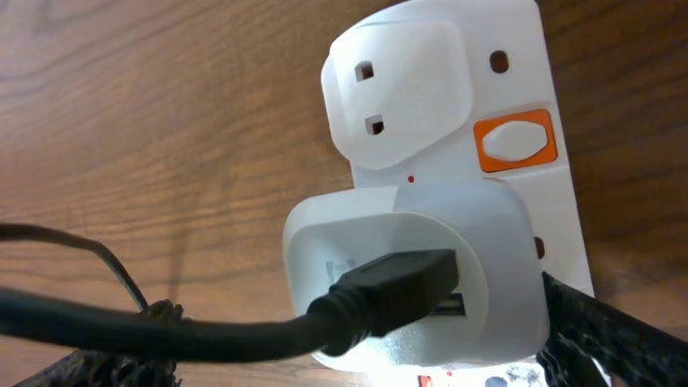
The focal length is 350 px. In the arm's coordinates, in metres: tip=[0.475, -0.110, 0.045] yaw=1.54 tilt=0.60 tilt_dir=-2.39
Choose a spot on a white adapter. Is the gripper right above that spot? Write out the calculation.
White adapter: at (438, 87)
Going straight down, the gripper lands at: (400, 273)
Error right in the picture ≈ 0.022 m
Error up in the picture ≈ 0.066 m
Picture right, in the arm's axes = (cos(yaw), sin(yaw)) = (cos(1.54), sin(1.54)) = (0.031, 1.000)
Picture up, in the arm's axes = (-sin(yaw), cos(yaw)) = (-1.000, 0.031)
Move = error right × picture right + error up × picture up = 0.022 × (0.031, 1.000) + 0.066 × (-1.000, 0.031) = (-0.065, 0.024) m
Target = tip + move = (0.475, -0.110) + (-0.065, 0.024) = (0.410, -0.086) m
Distance to move = √((-0.065)² + 0.024²) = 0.069 m
Lined up (within 0.02 m)? 0.069 ≥ 0.02, so no
